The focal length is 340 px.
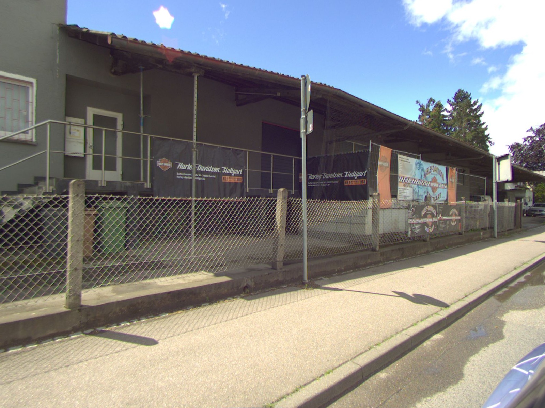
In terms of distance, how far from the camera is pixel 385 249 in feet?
25.8

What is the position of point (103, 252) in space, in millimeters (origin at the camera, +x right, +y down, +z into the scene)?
(-3487, 972, 6786)

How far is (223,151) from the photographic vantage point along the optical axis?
8990 millimetres

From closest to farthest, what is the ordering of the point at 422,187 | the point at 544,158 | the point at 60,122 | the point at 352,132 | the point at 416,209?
the point at 60,122, the point at 416,209, the point at 422,187, the point at 352,132, the point at 544,158

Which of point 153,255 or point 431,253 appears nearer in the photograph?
point 153,255

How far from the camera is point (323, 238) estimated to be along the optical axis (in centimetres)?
1044

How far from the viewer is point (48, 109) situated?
751 centimetres

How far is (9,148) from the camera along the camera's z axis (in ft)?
22.9

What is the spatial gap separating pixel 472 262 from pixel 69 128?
1018cm

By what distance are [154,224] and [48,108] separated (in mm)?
3798

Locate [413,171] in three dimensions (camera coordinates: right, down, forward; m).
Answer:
(4.65, -1.05, 11.50)

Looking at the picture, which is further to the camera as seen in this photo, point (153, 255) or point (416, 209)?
point (416, 209)

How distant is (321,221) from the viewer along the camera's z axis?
35.0ft

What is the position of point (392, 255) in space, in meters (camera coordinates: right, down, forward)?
(2.81, 1.16, 8.15)

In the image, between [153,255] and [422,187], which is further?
[422,187]

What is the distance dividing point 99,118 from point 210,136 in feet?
11.4

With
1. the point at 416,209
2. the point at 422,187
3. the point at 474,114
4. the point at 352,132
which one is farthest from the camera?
the point at 474,114

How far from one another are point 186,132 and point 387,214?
21.4 feet

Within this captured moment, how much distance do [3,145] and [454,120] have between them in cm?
7078

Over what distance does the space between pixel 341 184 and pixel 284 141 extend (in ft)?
14.0

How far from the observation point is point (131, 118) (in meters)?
9.39

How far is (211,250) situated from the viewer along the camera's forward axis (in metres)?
7.62

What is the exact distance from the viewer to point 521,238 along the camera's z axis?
13.9 meters
